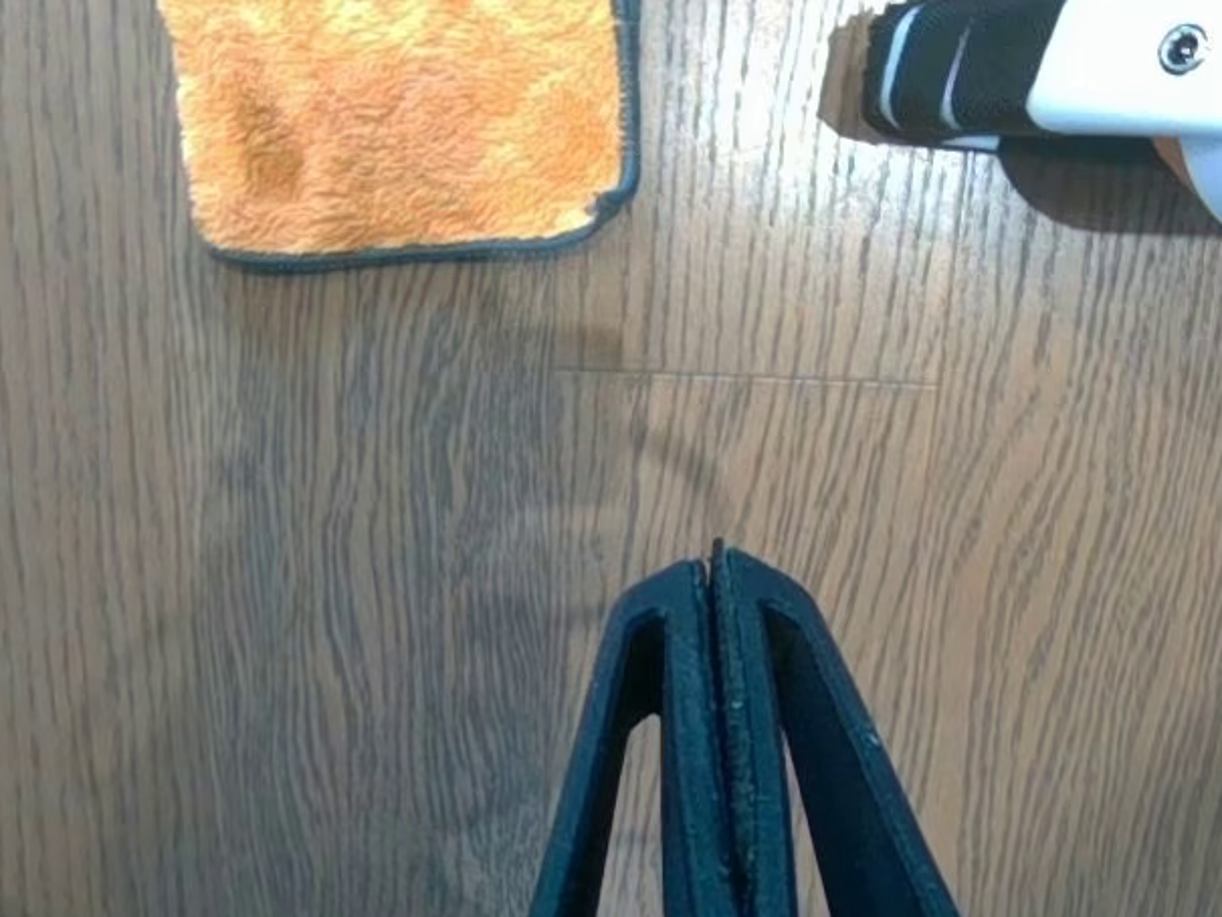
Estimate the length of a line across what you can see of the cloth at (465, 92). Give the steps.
Real span ~ 14.2 cm
Endpoints: (176, 95), (634, 91)
Span in the image = sqrt((634 - 176)**2 + (95 - 91)**2) = 458 px
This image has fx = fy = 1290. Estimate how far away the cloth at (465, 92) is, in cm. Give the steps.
Depth = focal length * real span / span in the image = 1290 * 14.2 / 458 = 40.0 cm
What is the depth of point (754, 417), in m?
0.431
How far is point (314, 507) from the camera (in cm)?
44.7
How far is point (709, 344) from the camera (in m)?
0.423
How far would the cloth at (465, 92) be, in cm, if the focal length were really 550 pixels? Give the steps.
Depth = focal length * real span / span in the image = 550 * 14.2 / 458 = 17.1 cm
